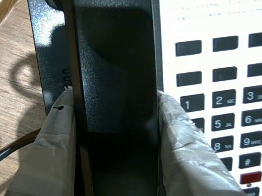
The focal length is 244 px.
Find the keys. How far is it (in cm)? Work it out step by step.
Pixel: (227, 103)
Edges: (212, 100), (235, 96)
Apparent size = √((235 − 212)² + (100 − 96)²) = 23 px
Physical size ≈ 1.5 cm
Depth = focal length × physical size ÷ apparent size = 244 × 1.5 ÷ 23 = 15.9 cm
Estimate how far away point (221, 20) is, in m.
0.14
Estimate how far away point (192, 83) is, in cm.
14.9
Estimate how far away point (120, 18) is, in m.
0.08
